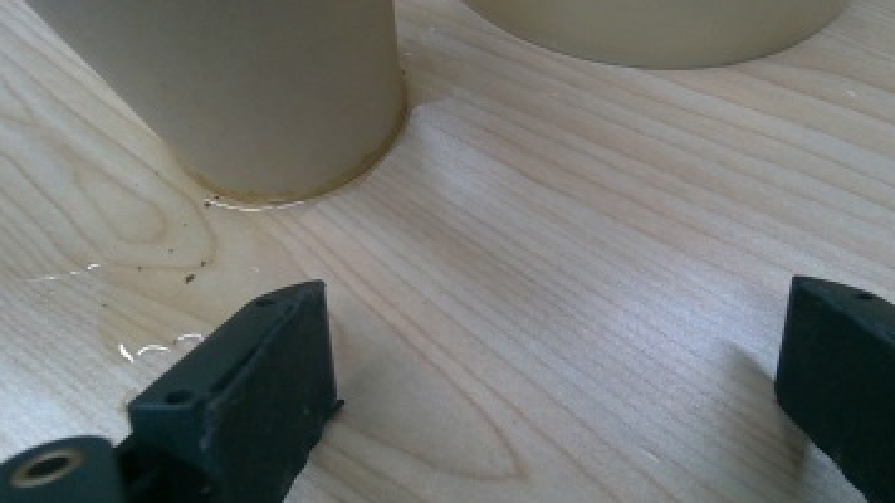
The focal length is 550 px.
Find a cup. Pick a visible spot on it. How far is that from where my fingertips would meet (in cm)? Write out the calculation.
Where the fingertips would meet: at (552, 298), depth ≈ 11.2 cm
Cup: at (649, 16), depth ≈ 12.8 cm
Ahead = object depth - fingertip depth = 12.8 - 11.2 = 1.6 cm
Right of the fingertips ≈ 2.4 cm
Down from the fingertips ≈ -6.5 cm
Distance = sqrt(ahead^2 + right^2 + down^2) = sqrt(1.6^2 + 2.4^2 + (-6.5)^2) = 7.1 cm
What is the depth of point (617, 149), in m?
0.129
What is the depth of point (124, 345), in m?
0.104
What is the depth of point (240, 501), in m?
0.057
